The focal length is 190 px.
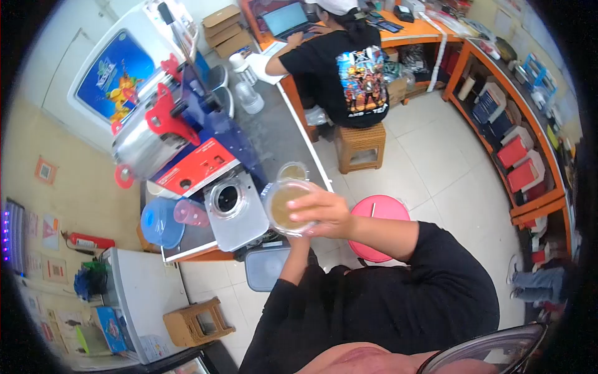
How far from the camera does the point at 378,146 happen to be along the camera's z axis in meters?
1.134

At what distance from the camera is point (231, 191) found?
61.2 cm

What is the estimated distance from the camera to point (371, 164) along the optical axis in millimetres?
1337

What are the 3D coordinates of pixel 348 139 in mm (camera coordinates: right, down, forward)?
(322, -276, 1102)

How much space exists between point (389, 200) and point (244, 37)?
1377 mm

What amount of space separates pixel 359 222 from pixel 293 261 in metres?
0.214

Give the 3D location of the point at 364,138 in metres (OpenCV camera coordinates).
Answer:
(0.421, -0.286, 1.082)

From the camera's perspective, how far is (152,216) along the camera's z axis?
2.024 feet

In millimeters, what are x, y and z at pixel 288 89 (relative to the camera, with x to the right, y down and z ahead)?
(-34, -552, 1012)

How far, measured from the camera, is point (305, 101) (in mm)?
1370

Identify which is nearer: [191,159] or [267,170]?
[191,159]

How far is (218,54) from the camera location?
106.2 cm

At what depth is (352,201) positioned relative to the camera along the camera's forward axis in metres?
1.342

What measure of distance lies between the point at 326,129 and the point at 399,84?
0.744 meters

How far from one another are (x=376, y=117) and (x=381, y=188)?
58.5 cm

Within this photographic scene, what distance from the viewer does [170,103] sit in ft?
0.963

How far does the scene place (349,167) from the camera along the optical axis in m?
1.405

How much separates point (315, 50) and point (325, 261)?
4.027ft

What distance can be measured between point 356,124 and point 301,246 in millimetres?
854
